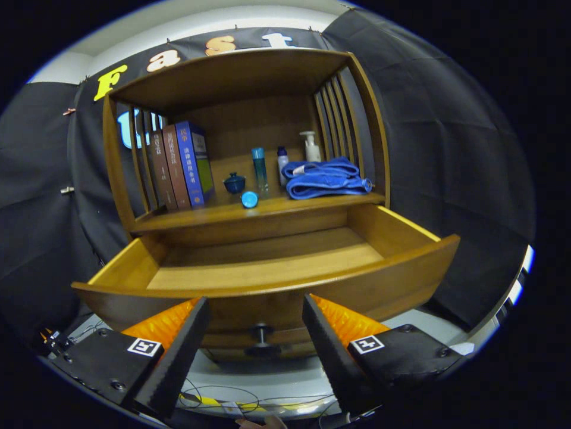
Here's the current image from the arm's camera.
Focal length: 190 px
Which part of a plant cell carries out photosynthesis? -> The chloroplast
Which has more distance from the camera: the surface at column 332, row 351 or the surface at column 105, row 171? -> the surface at column 105, row 171
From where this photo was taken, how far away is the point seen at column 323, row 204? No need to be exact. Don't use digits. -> thirty-four centimetres
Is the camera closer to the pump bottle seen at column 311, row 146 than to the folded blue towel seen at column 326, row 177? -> no
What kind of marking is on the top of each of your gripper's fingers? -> Each one has a square black-and-white marker on it.
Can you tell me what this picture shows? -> A two-fingered gripper is in front of a wooden cabinet with a pulled-out drawer and a shelf holding books, bottles and a blue cloth item.
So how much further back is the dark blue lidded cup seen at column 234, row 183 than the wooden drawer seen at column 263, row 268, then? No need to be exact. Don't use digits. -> eighteen centimetres
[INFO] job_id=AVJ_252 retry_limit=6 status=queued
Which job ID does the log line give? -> AVJ_252
